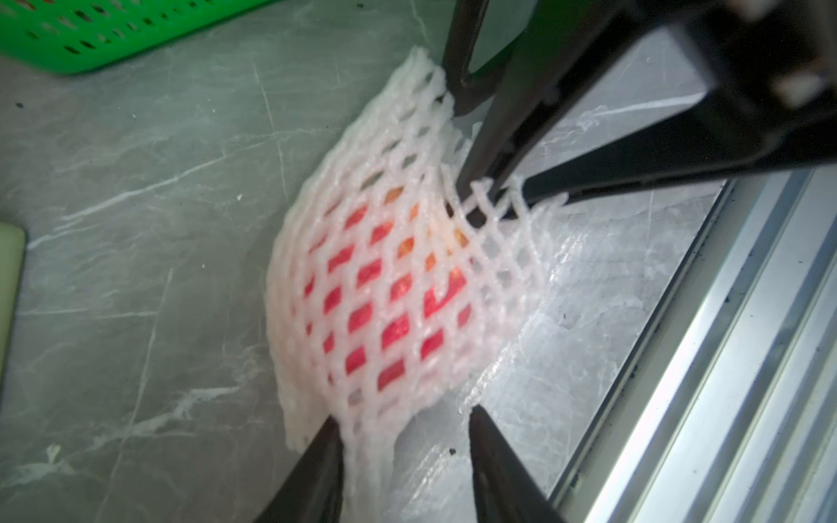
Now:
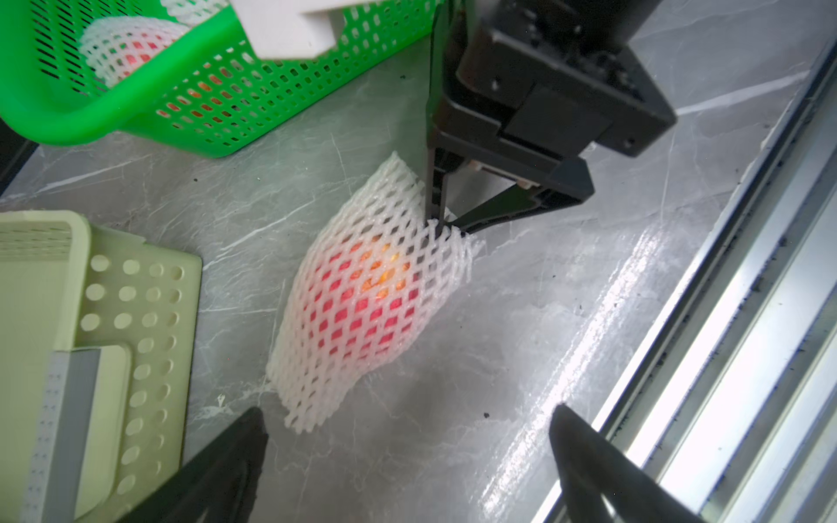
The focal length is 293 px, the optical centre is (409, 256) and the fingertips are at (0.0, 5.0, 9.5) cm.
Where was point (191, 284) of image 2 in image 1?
[5, 271]
